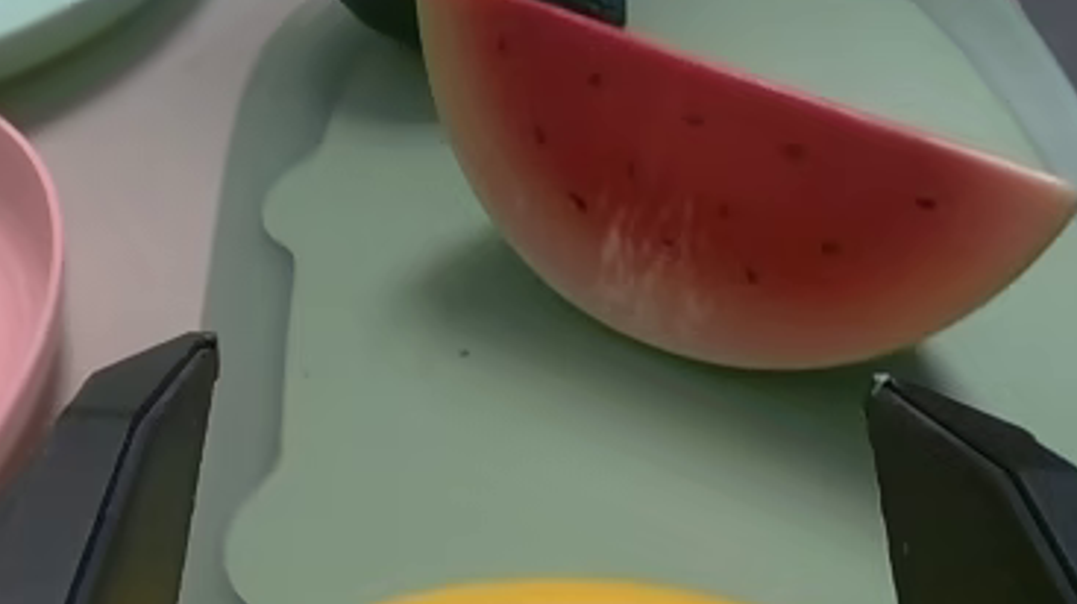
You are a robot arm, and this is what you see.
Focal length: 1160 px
**How far off is the watermelon wedge at (729, 215) from whoever took this picture?**
Around 8.8 inches.

**What is the longest measurement of the watermelon wedge at (729, 215)?**
Around 4.5 inches.

